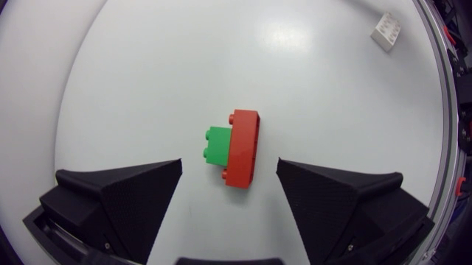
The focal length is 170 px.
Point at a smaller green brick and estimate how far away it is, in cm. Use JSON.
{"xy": [218, 135], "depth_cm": 13.6}
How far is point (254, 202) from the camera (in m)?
0.150
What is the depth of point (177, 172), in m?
0.105
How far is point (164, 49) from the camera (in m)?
0.210
